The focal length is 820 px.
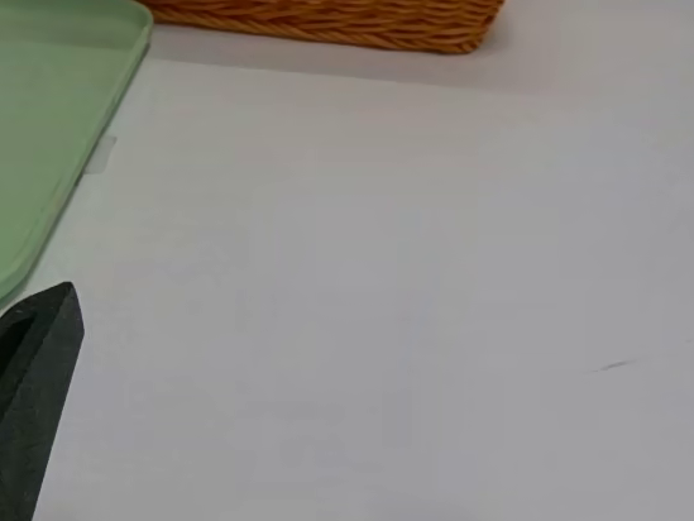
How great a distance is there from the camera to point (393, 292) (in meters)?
0.292

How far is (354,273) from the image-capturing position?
29.7cm

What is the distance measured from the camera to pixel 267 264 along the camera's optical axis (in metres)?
0.296

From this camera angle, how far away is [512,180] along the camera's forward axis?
36.1 cm

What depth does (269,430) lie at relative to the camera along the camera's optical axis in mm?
235

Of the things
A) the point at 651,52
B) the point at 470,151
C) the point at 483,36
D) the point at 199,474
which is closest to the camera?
the point at 199,474

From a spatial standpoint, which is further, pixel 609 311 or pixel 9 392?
pixel 609 311

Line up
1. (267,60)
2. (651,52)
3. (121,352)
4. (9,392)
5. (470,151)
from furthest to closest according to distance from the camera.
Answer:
(651,52) → (267,60) → (470,151) → (121,352) → (9,392)

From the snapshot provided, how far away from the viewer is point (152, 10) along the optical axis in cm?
45.8

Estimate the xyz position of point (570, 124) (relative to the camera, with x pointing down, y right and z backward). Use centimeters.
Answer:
(-6.5, 10.8, -41.0)

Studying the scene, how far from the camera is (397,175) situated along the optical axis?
1.161 ft

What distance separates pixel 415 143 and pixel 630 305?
0.412 feet

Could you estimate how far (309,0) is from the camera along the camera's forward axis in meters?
0.444

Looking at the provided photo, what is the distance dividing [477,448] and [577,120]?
22.6cm

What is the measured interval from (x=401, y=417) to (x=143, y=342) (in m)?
0.085

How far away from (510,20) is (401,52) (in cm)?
9.0

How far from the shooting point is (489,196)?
34.9 centimetres

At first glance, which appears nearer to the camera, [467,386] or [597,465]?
[597,465]

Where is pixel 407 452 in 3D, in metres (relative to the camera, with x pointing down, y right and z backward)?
(0.056, 0.018, -0.234)

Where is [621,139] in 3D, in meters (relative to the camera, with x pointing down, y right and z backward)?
(-0.057, 0.130, -0.401)

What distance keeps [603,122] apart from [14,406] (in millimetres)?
372

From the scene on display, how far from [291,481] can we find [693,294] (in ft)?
0.581

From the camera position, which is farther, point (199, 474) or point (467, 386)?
point (467, 386)
